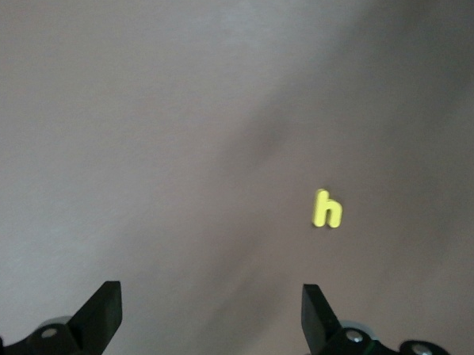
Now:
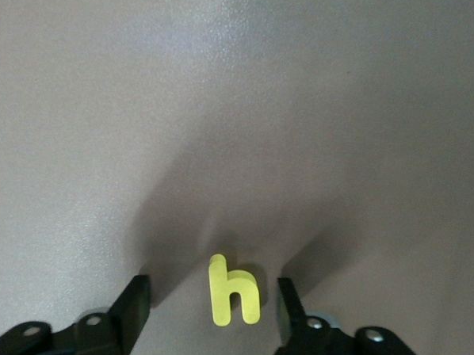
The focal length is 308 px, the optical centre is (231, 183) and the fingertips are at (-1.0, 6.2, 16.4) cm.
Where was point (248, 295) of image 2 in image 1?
[336, 211]
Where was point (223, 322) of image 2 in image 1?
[321, 224]
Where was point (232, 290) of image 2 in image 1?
[328, 207]
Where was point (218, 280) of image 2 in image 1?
[322, 200]
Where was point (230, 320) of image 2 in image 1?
[324, 224]
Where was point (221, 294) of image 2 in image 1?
[321, 208]
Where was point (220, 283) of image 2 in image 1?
[322, 203]
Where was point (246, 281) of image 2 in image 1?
[336, 204]
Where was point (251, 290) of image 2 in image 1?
[338, 208]
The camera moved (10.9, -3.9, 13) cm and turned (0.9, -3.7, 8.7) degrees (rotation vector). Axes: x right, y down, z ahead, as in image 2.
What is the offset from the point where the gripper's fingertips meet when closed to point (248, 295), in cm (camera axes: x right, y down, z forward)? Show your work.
Match in image 1: (336, 211)
Lens distortion: small
Corrected for the turn = (336, 211) rotated by (-0.9, 3.7, -8.7) degrees = (362, 198)
Parallax in x = 362 - 248 = 114 px
Pixels from centre = 362 - 231 = 131 px
Depth = (focal length * move right - pixels from centre * move ahead) / parallax = (308 * 10.9 - 131 * 13) / 114 = (3357.2 - 1703) / 114 = 1654.2 / 114 = 14.5 cm
Right of the camera = (x - centre x) * depth / focal length = (248 - 231) * 14.5 / 308 = 0.8 cm
Down from the camera = (y - centre y) * depth / focal length = (295 - 183) * 14.5 / 308 = 5.3 cm
From the fingertips = (right, down, depth) - fingertips = (0.8, 5.3, 14.5) - (-1.0, 6.2, 16.4) = (1.8, -0.9, -1.9) cm
Between the fingers? yes
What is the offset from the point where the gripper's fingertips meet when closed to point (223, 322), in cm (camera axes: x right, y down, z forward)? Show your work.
Match in image 1: (321, 224)
Lens distortion: small
Corrected for the turn = (321, 224) rotated by (-0.9, 3.7, -8.7) degrees = (349, 214)
Parallax in x = 349 - 223 = 126 px
Pixels from centre = 349 - 231 = 118 px
Depth = (focal length * move right - pixels from centre * move ahead) / parallax = (308 * 10.9 - 118 * 13) / 126 = (3357.2 - 1534) / 126 = 1823.2 / 126 = 14.5 cm
Right of the camera = (x - centre x) * depth / focal length = (223 - 231) * 14.5 / 308 = -0.4 cm
Down from the camera = (y - centre y) * depth / focal length = (322 - 183) * 14.5 / 308 = 6.5 cm
From the fingertips = (right, down, depth) - fingertips = (-0.4, 6.5, 14.5) - (-1.0, 6.2, 16.4) = (0.6, 0.3, -1.9) cm
Between the fingers? yes
